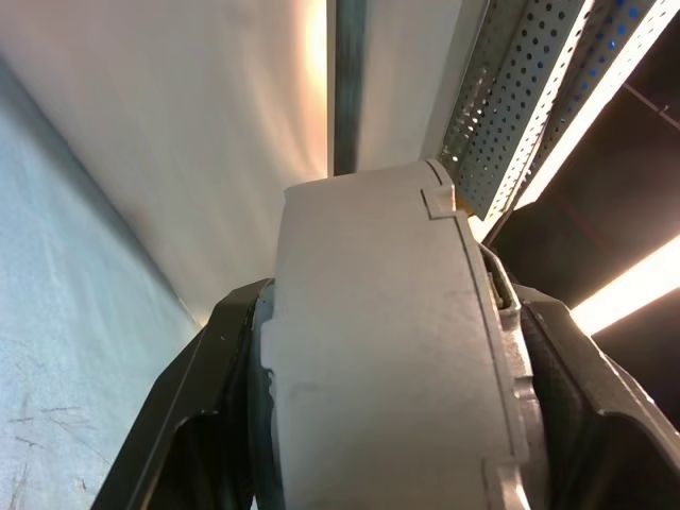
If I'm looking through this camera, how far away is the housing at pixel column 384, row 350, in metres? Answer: 0.063 m
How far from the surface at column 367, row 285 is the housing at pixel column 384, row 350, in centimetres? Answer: 1.1 cm
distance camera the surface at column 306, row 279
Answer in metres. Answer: 0.069 m
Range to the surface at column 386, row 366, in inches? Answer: 2.4 in
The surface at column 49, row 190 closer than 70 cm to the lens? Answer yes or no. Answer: yes
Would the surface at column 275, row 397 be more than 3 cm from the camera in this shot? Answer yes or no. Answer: yes
